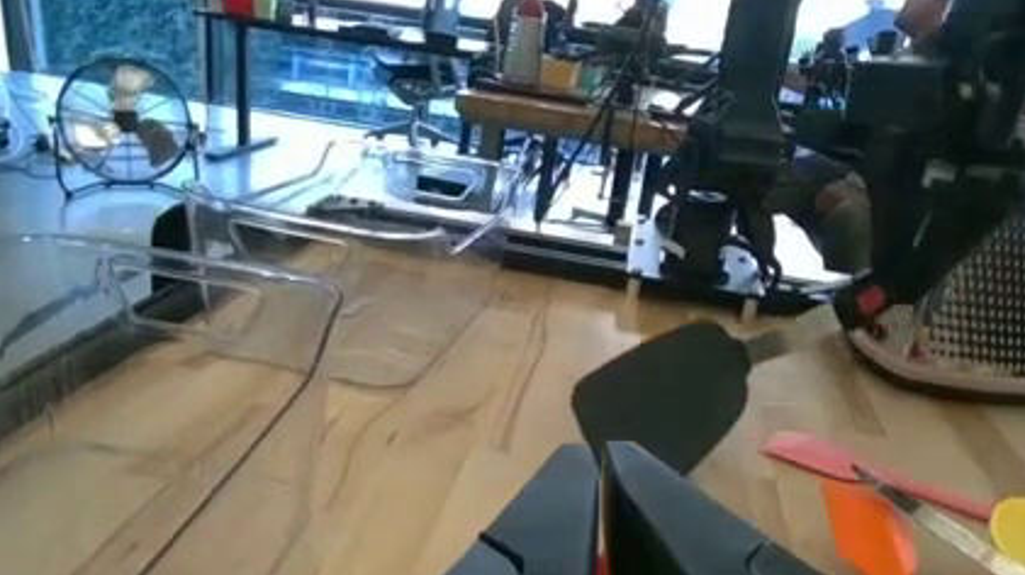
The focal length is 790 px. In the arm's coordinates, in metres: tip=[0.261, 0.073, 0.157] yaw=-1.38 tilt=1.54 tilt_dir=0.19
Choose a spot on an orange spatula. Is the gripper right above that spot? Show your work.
Orange spatula: at (872, 539)
Going straight down, the gripper lands: below the image
Error right in the image ≈ 0.165 m
Error up in the image ≈ 0.210 m
Image right, in the arm's axes = (cos(yaw), sin(yaw)) = (cos(-1.38), sin(-1.38)) = (0.190, -0.982)
Image up, in the arm's axes = (-sin(yaw), cos(yaw)) = (0.982, 0.190)
Move = error right * image right + error up * image up = 0.165 * (0.190, -0.982) + 0.210 * (0.982, 0.190) = (0.238, -0.122) m
Target = tip + move = (0.261, 0.073) + (0.238, -0.122) = (0.499, -0.049) m
Length of the move = sqrt(0.238^2 + (-0.122)^2) = 0.267 m
Lined up (within 0.02 m)? 0.267 >= 0.02, so no
